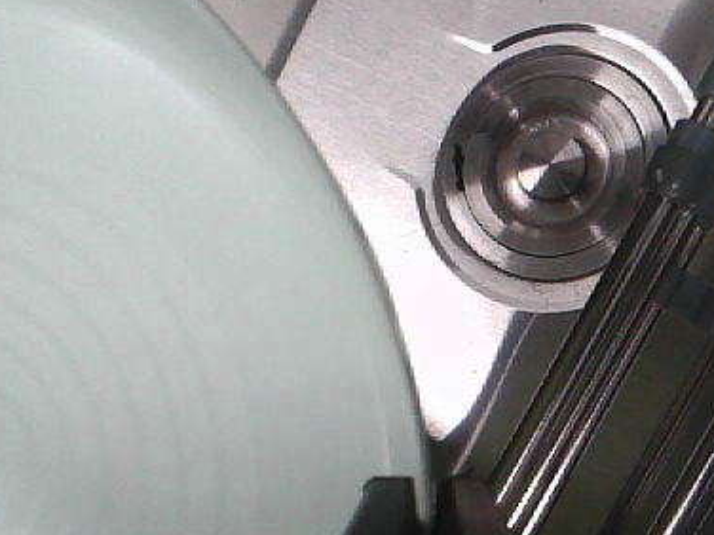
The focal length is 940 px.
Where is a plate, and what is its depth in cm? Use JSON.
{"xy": [116, 384], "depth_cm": 13.9}
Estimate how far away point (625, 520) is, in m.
0.40
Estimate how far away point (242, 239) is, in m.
0.13
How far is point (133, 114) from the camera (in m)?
0.13
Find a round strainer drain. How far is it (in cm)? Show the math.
Location: (547, 147)
Opposite edges: (479, 288), (602, 55)
Apparent span = sqrt((602 - 479)^2 + (288 - 55)^2) = 263 px
Actual span: about 12.1 cm
Depth = focal length * actual span / apparent span = 940 * 12.1 / 263 = 43.2 cm
